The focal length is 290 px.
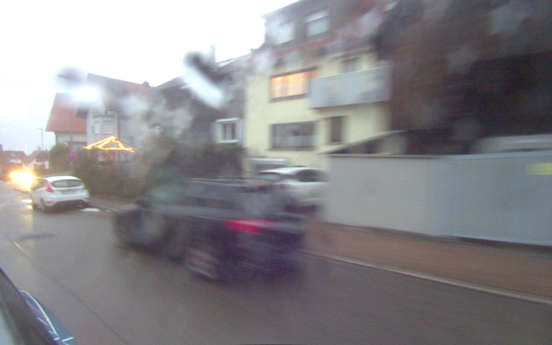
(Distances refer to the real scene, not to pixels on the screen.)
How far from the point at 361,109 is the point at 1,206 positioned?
19475 millimetres

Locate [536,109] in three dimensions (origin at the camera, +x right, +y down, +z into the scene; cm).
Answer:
(816, -186, 884)

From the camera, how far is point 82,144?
37.6 m

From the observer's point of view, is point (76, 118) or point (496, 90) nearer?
point (496, 90)

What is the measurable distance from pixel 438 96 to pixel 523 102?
5.34 meters

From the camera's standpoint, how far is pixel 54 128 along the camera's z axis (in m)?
39.5

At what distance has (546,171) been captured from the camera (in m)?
4.89

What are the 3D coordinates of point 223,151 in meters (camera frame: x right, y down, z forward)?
(-2.55, -1.00, 15.21)

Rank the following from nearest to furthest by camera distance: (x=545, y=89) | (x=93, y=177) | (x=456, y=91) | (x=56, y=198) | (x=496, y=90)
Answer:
(x=456, y=91), (x=545, y=89), (x=496, y=90), (x=56, y=198), (x=93, y=177)

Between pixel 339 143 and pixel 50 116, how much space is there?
1774 inches

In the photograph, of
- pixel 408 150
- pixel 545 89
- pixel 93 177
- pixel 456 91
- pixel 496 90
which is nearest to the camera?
pixel 456 91

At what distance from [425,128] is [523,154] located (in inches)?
67.8

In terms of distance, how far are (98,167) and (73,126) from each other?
29.5m

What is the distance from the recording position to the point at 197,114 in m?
17.6

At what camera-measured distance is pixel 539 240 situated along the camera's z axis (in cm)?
496

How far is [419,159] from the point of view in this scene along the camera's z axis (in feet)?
20.3

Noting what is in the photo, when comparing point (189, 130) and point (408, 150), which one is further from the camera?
point (189, 130)

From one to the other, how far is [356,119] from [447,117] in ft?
16.8

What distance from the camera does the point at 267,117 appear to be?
15.5 meters

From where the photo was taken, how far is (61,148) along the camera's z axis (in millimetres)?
35875

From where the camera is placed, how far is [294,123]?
14.4m

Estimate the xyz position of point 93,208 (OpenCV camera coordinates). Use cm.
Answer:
(-813, 161, 1305)

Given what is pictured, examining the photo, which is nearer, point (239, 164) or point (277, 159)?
point (277, 159)
